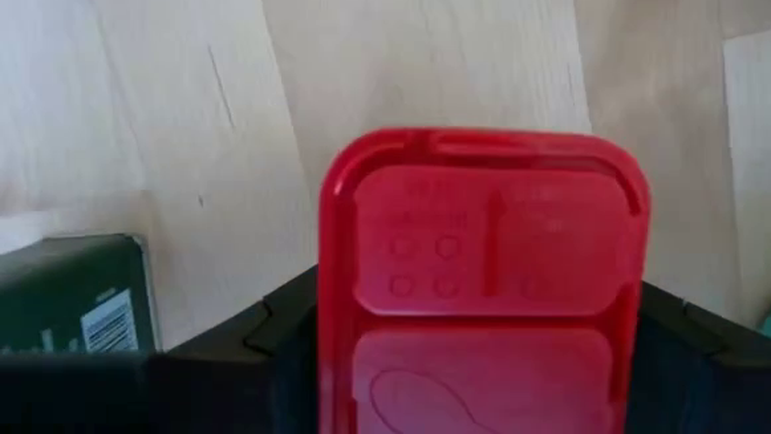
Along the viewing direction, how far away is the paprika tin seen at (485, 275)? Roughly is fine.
0.06 metres

